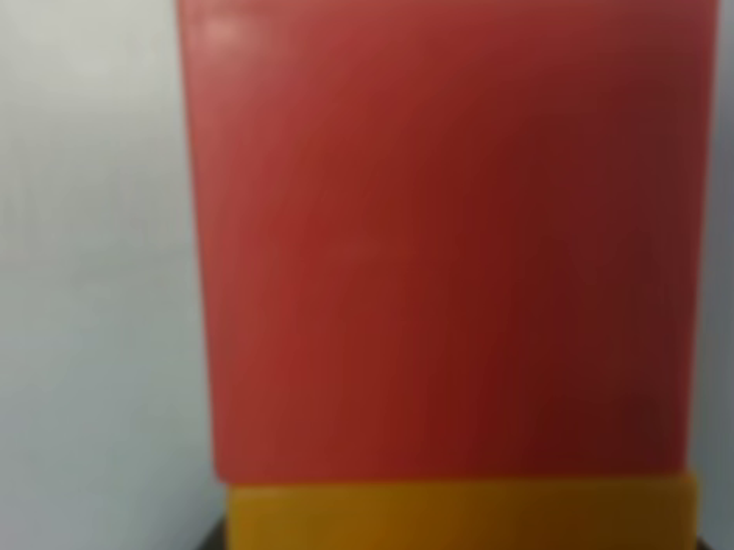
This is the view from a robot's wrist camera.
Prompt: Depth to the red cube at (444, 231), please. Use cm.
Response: 7.8

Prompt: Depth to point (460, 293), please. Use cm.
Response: 8.0

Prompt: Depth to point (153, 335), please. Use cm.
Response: 11.3

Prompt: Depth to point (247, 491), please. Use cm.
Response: 8.6

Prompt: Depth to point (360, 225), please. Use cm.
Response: 7.9

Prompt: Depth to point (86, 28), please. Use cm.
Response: 10.5

